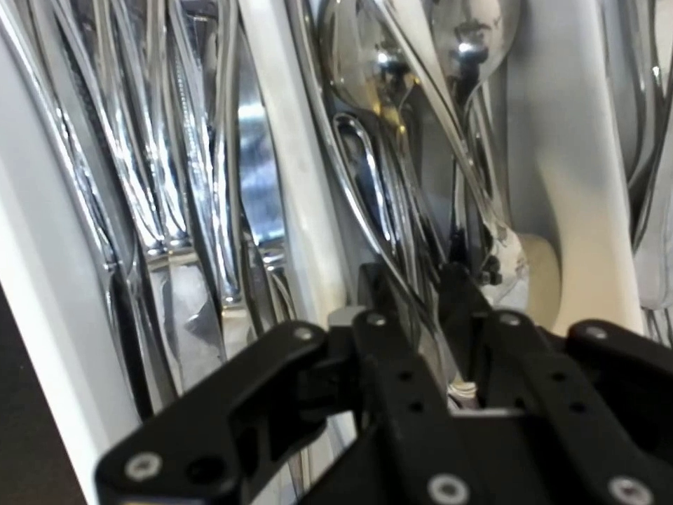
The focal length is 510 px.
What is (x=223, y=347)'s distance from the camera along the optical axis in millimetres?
199

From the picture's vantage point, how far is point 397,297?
20.1cm

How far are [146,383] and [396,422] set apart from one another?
0.145 meters

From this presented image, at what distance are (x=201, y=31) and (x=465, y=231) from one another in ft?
0.393

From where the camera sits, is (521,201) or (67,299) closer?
(67,299)

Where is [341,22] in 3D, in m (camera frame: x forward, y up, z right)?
(0.183, 0.082, 0.002)

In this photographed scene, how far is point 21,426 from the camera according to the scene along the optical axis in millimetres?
214

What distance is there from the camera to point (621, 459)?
0.075m

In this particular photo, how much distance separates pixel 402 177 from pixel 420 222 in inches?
0.75

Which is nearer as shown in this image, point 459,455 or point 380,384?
point 459,455

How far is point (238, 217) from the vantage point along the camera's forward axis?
18.8 centimetres

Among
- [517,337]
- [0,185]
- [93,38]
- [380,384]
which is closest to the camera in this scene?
[380,384]

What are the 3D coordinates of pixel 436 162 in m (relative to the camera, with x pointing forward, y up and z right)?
(0.192, 0.033, 0.037)

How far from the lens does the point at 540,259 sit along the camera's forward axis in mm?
197

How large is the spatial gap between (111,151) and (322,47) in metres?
0.085

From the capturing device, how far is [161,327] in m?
0.196

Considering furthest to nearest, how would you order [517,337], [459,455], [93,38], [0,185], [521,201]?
[521,201]
[93,38]
[0,185]
[517,337]
[459,455]

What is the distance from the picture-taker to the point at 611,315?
0.177 m

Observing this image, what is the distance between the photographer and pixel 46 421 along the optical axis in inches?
8.44

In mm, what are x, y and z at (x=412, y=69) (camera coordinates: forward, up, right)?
(179, 63, 26)

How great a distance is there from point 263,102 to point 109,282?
0.292 feet

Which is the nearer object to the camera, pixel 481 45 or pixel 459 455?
pixel 459 455

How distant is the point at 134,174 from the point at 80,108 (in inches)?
1.14
